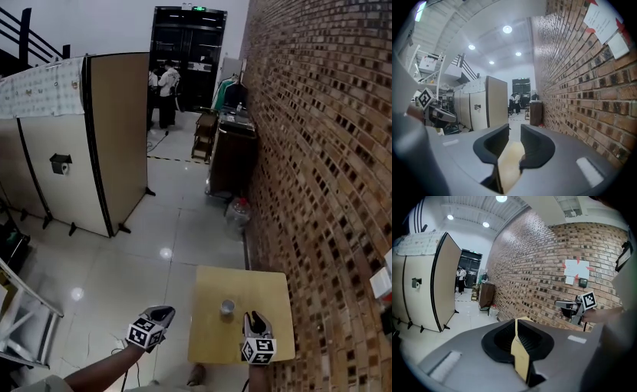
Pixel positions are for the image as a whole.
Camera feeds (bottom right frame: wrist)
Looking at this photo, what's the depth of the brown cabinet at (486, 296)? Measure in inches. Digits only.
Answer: 69.8
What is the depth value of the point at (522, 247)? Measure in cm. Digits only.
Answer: 118.3
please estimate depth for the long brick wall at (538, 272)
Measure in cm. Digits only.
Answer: 84.9
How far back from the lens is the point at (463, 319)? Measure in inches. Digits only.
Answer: 47.1
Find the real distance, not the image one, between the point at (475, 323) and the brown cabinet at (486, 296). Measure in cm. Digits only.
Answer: 87.0
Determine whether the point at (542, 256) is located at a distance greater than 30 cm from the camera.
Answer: Yes
